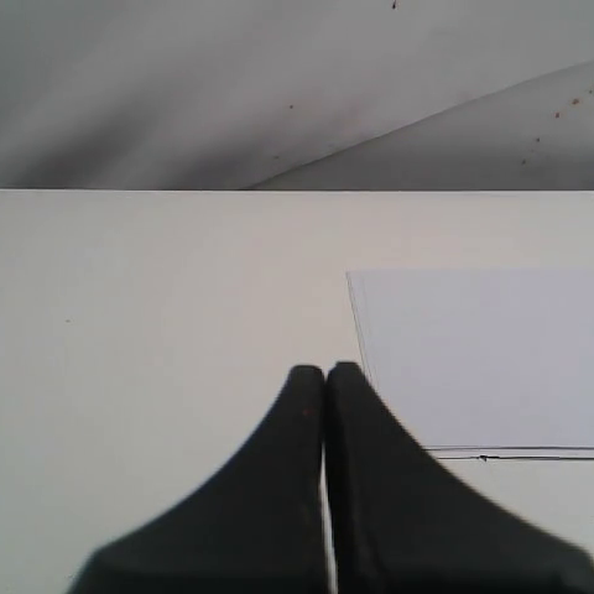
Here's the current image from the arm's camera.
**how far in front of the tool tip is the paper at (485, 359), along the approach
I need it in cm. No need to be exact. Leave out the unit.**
30

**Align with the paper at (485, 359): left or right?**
right

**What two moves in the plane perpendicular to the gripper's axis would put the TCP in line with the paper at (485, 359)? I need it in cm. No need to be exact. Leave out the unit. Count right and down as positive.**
(12, 15)

